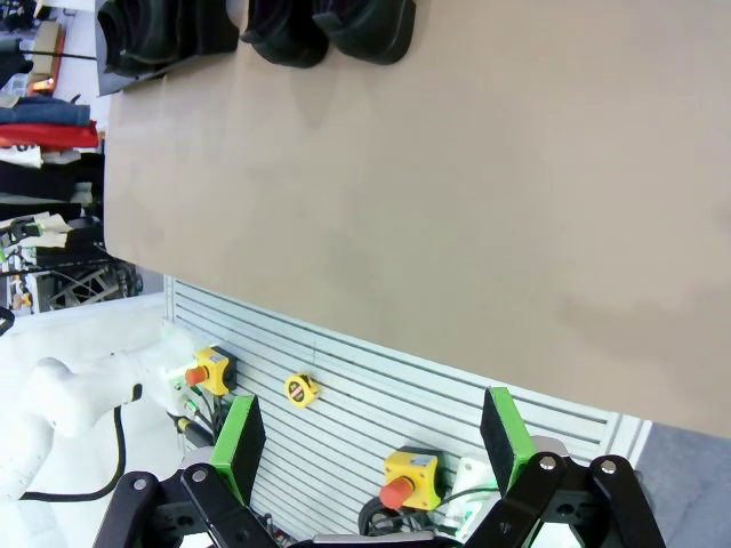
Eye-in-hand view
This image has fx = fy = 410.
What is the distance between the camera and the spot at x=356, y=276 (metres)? Looks like 0.463 metres.
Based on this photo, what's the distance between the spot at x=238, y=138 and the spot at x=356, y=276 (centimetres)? 27.4 centimetres
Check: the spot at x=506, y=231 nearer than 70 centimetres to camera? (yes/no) yes
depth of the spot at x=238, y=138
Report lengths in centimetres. Roughly 54.8 centimetres.
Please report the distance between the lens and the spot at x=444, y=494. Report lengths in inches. Roughly 22.9 inches.
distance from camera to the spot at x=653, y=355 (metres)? 0.294 metres or so.
